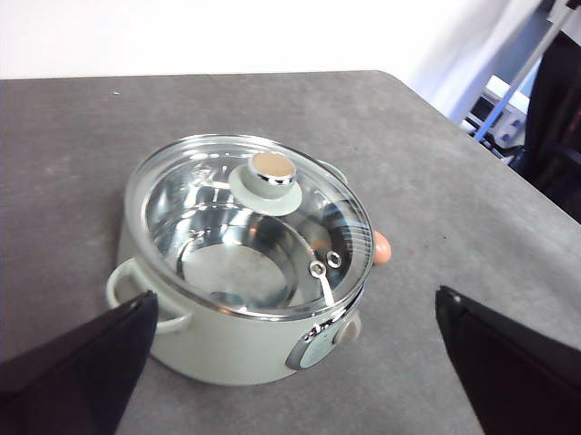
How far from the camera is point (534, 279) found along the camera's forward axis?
0.682 meters

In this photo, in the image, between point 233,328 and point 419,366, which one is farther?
point 419,366

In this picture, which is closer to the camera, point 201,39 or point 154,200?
point 154,200

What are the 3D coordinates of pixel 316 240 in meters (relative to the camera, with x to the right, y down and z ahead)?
(0.030, 0.027, 0.483)

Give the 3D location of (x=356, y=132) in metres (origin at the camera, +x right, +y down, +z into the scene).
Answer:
(0.138, -0.177, 0.863)

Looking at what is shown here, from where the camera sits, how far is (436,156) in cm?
89.2

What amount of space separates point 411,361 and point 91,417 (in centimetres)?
46.3

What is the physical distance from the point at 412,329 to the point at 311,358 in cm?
20.2

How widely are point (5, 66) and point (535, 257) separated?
0.926 m

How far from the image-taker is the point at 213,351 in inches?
13.70

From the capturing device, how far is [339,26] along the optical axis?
0.988 meters

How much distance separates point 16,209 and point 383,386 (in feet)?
1.530

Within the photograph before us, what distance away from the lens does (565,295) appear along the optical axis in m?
0.676

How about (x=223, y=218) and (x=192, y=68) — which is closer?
(x=223, y=218)

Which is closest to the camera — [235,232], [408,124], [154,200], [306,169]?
[154,200]

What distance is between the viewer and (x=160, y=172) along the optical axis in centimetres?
40.1

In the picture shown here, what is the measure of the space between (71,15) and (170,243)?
0.453 metres

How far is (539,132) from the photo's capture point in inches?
59.36

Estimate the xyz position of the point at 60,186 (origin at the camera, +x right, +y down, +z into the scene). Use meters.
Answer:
(-0.290, -0.039, 0.532)

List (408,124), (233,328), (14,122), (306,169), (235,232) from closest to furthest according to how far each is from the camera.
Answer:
(233,328) → (306,169) → (235,232) → (14,122) → (408,124)

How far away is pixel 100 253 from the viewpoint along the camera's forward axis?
0.479 meters

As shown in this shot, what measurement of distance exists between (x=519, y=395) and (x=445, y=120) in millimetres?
1049

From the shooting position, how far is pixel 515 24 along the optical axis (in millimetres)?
1458
